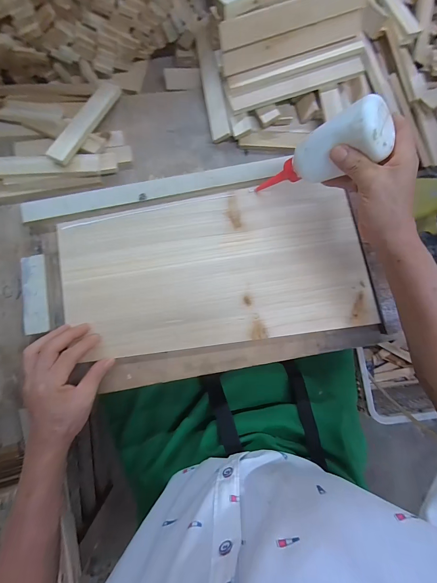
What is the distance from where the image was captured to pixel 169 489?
33.2 cm

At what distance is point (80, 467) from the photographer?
30.51 inches

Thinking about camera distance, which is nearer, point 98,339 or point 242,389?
point 98,339

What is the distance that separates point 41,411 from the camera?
30.1 cm

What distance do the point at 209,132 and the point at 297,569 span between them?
0.513 meters

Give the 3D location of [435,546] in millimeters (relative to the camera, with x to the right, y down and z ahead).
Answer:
(147, 173, 185)

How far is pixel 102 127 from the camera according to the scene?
41.2cm

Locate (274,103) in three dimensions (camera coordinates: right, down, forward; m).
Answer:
(0.085, -0.286, 0.417)

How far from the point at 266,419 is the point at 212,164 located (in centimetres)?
40.6

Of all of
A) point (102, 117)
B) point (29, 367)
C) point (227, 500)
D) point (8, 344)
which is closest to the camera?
point (227, 500)

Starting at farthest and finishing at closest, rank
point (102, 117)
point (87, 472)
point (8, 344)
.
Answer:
1. point (87, 472)
2. point (102, 117)
3. point (8, 344)

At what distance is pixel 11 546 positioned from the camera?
0.283 m

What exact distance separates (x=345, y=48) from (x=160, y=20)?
0.916ft

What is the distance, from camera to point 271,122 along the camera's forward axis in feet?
1.382

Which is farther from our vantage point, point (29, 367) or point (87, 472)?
point (87, 472)

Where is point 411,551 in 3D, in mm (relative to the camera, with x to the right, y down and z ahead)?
(130, 175, 184)

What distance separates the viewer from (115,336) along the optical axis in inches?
14.42

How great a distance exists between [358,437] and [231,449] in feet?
0.708

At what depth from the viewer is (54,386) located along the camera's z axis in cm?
30.6

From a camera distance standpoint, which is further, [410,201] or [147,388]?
[147,388]

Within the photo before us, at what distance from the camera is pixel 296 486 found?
0.266 metres

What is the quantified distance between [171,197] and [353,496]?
0.400 metres

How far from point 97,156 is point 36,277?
0.189 metres
